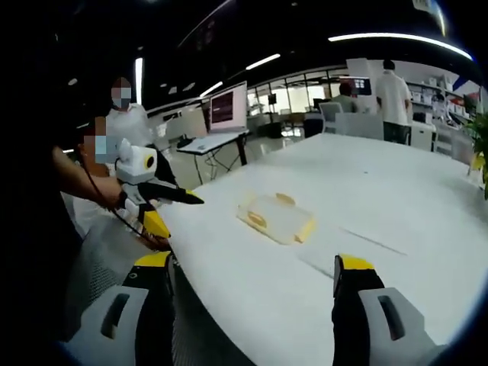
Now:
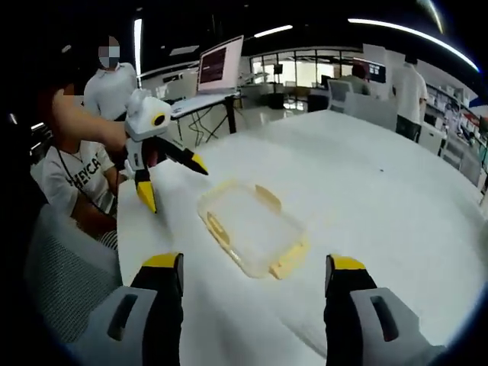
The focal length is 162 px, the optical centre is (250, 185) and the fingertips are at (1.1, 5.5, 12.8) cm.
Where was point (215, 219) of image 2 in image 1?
[255, 214]
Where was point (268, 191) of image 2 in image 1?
[285, 196]
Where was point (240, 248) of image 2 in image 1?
[272, 230]
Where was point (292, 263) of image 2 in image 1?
[308, 234]
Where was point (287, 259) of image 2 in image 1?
[305, 232]
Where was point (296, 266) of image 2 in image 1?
[312, 235]
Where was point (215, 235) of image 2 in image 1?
[253, 224]
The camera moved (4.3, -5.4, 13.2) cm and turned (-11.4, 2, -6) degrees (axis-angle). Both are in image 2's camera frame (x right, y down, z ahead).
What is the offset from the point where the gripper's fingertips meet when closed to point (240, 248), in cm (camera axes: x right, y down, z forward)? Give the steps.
In image 1: (272, 230)
Lens distortion: small
With the camera's turn undone = (272, 230) rotated by (11.4, -2, 6) degrees = (263, 198)
Shift in y = 198 - 248 = -50 px
Pixels from centre = 198 - 185 = 13 px
Depth = (focal length × move down - pixels from centre × move ahead) / shift = (162 × (-5.4) - 13 × 13.2) / (-50) = (-874.8 - 171.6) / (-50) = -1046.4 / (-50) = 20.9 cm
Right of the camera ≈ -1.3 cm
Down from the camera ≈ 8.6 cm
From the fingertips = (right, down, depth) - fingertips = (-1.3, 8.6, 20.9) - (1.1, 5.5, 12.8) = (-2.4, 3.1, 8.1) cm
If I closed now, would that point be between the fingertips? no
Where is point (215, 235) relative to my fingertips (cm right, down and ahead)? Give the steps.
In image 1: (253, 224)
Lens distortion: small
With the camera's turn undone = (253, 224) rotated by (11.4, -2, 6) degrees = (245, 191)
Shift in y = 191 - 235 = -44 px
Pixels from centre = 191 - 185 = 6 px
Depth = (focal length × move down - pixels from centre × move ahead) / shift = (162 × (-5.4) - 6 × 13.2) / (-44) = (-874.8 - 79.2) / (-44) = -954 / (-44) = 21.7 cm
Right of the camera ≈ -4.9 cm
Down from the camera ≈ 7.0 cm
From the fingertips = (right, down, depth) - fingertips = (-4.9, 7.0, 21.7) - (1.1, 5.5, 12.8) = (-6.0, 1.5, 8.9) cm
If I closed now, would that point be between the fingertips? no
